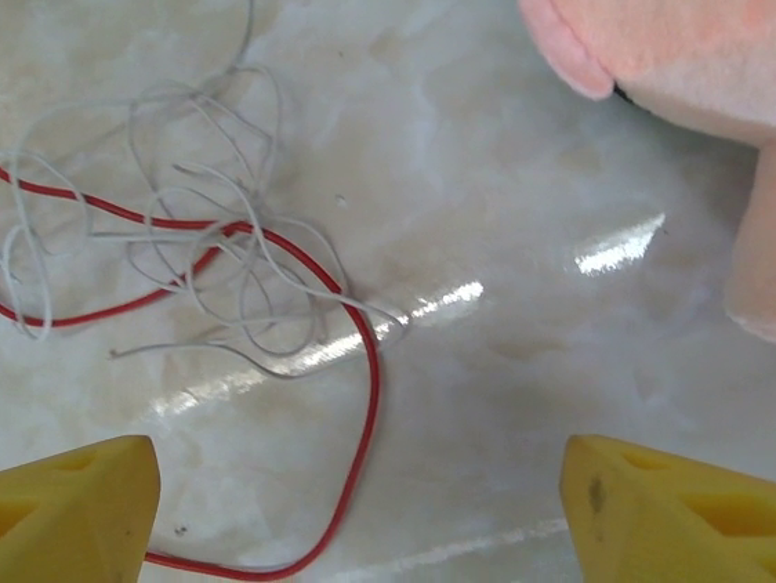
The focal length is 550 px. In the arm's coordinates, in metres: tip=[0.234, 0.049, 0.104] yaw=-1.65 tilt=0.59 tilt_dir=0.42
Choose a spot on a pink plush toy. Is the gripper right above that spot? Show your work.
Pink plush toy: pixel (670, 15)
Where the gripper would land: (444, 378)
Gap right in the image ≈ 0.057 m
Gap up in the image ≈ 0.083 m
Image right, in the arm's axes = (cos(yaw), sin(yaw)) = (cos(-1.65), sin(-1.65)) = (-0.079, -0.997)
Image up, in the arm's axes = (-sin(yaw), cos(yaw)) = (0.997, -0.079)
Move = gap right × image right + gap up × image up = 0.057 × (-0.079, -0.997) + 0.083 × (0.997, -0.079) = (0.078, -0.063) m
New position = tip + move = (0.234, 0.049) + (0.078, -0.063) = (0.312, -0.014) m
Distance to move = √(0.078² + (-0.063)²) = 0.100 m
Lined up (within 0.02 m)? 0.100 ≥ 0.02, so no
